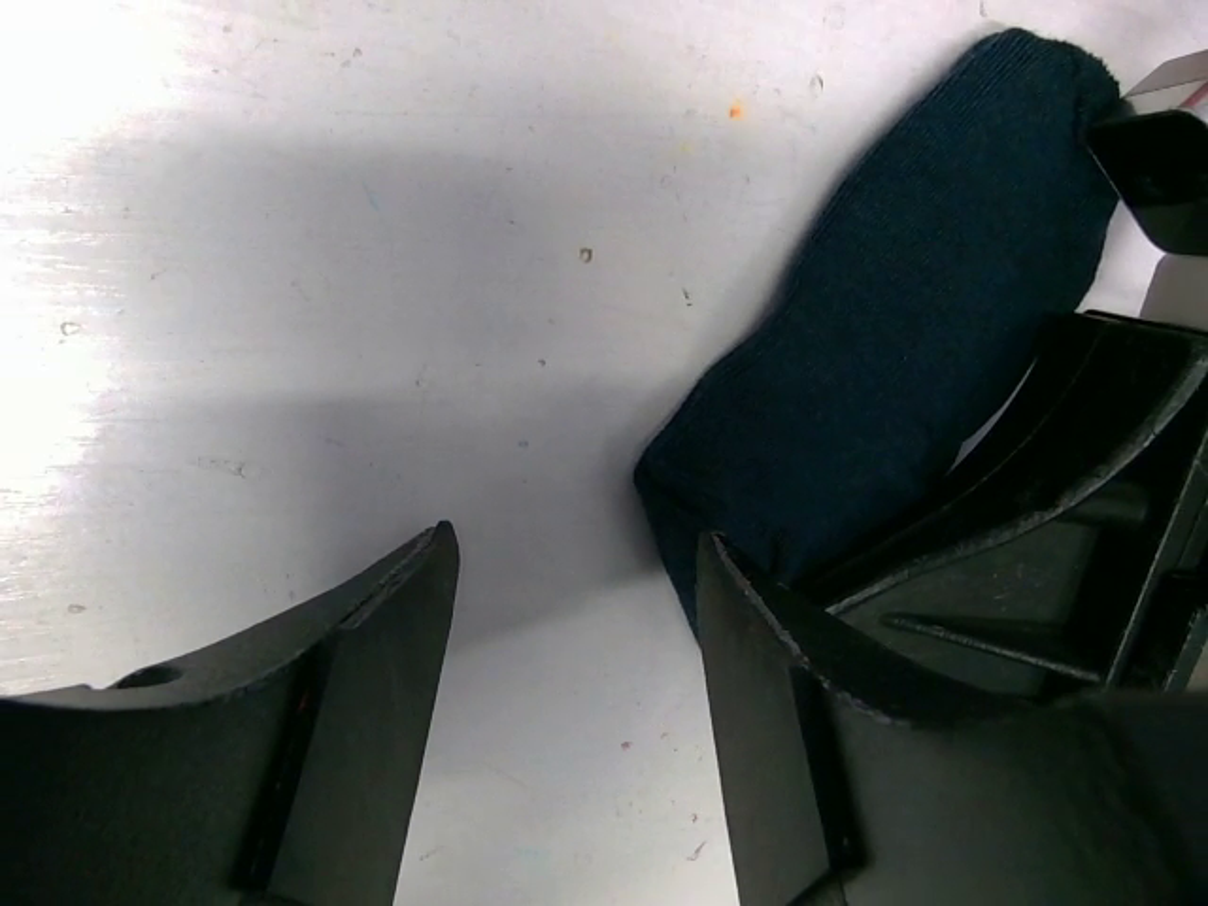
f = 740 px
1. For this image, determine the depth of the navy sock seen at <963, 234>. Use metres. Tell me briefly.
Looking through the camera, the navy sock seen at <963, 234> is about 0.173 m away.
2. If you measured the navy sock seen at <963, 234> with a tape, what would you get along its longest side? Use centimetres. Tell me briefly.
Measured end to end, the navy sock seen at <963, 234> is approximately 16.1 cm.
